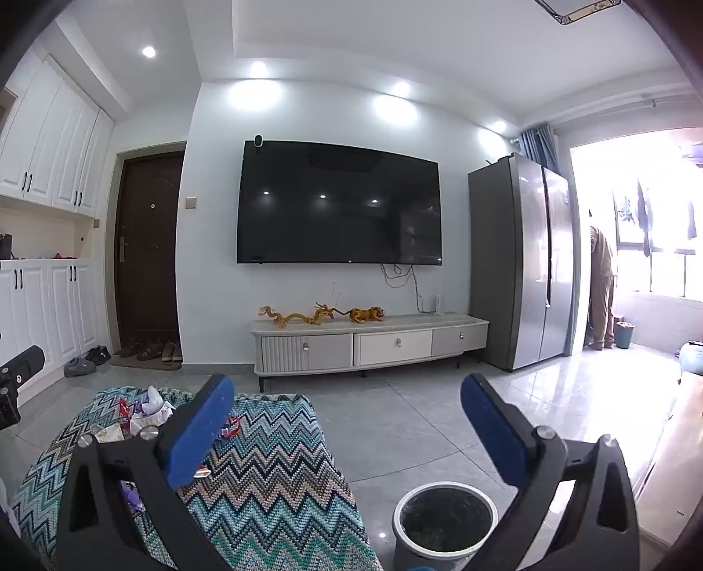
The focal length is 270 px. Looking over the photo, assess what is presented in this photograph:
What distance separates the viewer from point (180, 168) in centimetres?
201.9

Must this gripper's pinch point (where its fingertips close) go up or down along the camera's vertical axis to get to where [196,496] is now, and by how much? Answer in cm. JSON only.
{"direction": "down", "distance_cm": 26.1}

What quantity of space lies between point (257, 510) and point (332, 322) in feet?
5.085

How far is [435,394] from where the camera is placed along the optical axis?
1578mm

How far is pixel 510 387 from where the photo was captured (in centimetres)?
155.6

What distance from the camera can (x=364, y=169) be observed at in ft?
6.006

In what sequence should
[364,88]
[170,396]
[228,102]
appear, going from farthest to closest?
[364,88], [228,102], [170,396]

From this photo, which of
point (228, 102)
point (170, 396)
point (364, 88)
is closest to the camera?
point (170, 396)

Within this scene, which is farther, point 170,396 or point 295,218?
point 295,218

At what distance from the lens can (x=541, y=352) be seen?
1.849 metres

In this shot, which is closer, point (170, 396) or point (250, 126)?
point (170, 396)

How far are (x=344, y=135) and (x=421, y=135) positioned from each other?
0.713m

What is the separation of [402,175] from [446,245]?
27.51 inches

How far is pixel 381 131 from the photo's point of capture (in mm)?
1897

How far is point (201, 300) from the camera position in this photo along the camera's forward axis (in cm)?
168.5

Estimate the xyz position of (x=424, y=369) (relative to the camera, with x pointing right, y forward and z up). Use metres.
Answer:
(0.596, 2.004, -0.570)

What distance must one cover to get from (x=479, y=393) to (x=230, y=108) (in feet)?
7.550

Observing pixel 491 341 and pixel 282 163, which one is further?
pixel 491 341

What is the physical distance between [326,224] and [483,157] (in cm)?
180.1

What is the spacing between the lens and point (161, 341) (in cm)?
205.7

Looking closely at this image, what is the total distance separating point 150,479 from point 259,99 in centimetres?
231.1

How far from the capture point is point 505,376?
173.9 cm

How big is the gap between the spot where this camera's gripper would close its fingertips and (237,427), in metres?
0.472

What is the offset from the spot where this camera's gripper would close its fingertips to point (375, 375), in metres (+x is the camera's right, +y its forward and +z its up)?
(0.196, 1.784, -0.542)

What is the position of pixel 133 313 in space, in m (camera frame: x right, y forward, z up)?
(-2.111, 2.041, -0.169)

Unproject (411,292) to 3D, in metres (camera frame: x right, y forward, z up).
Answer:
(0.507, 2.109, 0.031)

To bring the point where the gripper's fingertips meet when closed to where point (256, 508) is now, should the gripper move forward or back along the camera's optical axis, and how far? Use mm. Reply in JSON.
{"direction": "forward", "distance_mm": 145}
